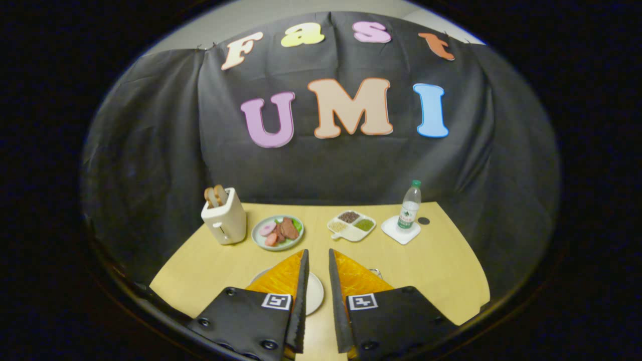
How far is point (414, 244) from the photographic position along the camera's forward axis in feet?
1.55

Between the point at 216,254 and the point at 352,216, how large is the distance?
584 millimetres

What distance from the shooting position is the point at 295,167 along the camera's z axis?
76.0 centimetres

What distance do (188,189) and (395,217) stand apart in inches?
44.81

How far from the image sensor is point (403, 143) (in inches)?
25.03

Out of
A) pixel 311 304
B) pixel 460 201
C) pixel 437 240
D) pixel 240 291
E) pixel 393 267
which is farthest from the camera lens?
pixel 460 201

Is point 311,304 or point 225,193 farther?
point 225,193

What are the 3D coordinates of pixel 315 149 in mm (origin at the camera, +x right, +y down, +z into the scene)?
(-37, -191, 702)

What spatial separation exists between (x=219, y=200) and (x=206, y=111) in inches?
23.96

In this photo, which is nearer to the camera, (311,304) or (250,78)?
(311,304)

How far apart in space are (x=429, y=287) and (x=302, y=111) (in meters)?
0.84

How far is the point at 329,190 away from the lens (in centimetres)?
80.2

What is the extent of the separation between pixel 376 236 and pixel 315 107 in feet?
2.05

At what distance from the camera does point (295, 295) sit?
7.2cm

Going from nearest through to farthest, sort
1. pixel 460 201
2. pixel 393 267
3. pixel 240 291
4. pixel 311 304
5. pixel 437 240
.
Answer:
pixel 240 291 < pixel 311 304 < pixel 393 267 < pixel 437 240 < pixel 460 201

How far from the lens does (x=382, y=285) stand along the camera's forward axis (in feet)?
0.26

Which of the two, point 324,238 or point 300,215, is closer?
point 324,238

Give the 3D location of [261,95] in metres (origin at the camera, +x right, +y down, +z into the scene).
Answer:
(-0.284, -0.474, 0.591)

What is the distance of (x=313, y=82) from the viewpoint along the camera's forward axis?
54.4 centimetres

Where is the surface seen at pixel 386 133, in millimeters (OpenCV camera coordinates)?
(262, -259, 624)

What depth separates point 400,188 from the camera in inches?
29.25

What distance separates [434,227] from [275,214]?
0.71 meters

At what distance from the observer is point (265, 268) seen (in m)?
0.44
